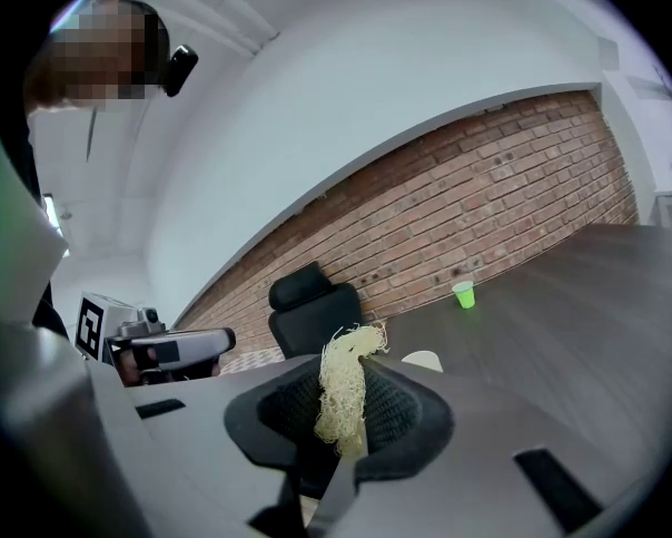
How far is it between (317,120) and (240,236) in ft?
2.61

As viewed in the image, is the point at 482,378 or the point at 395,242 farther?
the point at 395,242

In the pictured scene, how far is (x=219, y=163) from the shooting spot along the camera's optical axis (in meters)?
0.98

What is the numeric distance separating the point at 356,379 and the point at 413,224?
78.1 cm

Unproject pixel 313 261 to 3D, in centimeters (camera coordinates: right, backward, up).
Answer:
(-13.2, -96.8, 4.5)

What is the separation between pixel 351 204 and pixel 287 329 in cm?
76.5

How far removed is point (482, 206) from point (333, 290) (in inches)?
32.33

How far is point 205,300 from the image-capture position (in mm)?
1624

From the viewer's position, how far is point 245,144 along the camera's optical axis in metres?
0.87

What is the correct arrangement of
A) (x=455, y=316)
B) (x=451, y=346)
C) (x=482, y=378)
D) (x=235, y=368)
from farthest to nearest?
1. (x=235, y=368)
2. (x=455, y=316)
3. (x=451, y=346)
4. (x=482, y=378)

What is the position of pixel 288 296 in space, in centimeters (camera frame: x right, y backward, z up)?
(-25.9, -90.0, -15.2)

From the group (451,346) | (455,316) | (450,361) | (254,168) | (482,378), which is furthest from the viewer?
(254,168)

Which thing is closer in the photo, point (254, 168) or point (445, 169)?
point (445, 169)

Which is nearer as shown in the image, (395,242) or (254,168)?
(395,242)

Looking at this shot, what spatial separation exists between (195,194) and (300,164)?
113.2 cm

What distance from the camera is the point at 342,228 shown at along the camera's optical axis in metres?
0.87

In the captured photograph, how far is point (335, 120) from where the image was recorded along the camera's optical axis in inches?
25.68

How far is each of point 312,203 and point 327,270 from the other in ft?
1.27

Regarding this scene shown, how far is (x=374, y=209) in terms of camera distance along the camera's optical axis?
2.595 ft

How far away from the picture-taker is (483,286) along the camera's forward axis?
603 millimetres

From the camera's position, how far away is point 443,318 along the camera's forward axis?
0.57 metres

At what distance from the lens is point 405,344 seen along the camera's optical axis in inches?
21.26

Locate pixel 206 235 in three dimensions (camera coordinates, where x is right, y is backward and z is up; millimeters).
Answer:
(-1038, -1159, 273)
